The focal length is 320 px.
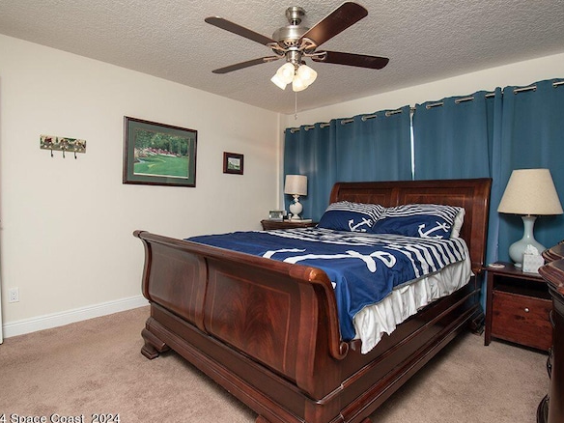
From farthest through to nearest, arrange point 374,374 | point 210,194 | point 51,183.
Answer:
point 210,194, point 51,183, point 374,374

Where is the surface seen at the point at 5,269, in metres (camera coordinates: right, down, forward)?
(-2.24, 0.47, 2.52)

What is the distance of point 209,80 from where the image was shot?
3.44 m

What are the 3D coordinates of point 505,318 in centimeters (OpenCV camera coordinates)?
(174, 83, 254)

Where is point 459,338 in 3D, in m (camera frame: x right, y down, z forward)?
(1.48, 1.06, 2.71)

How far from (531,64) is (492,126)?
1.93 ft

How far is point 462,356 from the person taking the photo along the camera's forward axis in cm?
240

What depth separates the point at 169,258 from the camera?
2.17 meters

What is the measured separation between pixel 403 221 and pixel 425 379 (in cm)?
128

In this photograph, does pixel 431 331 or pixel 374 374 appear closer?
pixel 374 374

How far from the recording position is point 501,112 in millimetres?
2905

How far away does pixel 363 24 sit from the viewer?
2.29 meters

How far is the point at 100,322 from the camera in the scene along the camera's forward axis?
114 inches

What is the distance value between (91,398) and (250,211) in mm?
2898

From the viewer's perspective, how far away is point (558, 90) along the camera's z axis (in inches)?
104

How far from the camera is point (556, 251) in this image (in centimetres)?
155

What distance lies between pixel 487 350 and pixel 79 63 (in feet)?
13.8

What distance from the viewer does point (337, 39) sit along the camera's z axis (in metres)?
2.50

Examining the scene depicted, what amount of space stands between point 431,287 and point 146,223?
2.74 meters

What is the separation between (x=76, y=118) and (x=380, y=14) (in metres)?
2.67

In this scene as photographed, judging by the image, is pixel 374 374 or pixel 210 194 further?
pixel 210 194

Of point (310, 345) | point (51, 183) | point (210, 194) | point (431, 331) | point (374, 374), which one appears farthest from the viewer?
point (210, 194)

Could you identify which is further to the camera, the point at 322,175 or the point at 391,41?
the point at 322,175
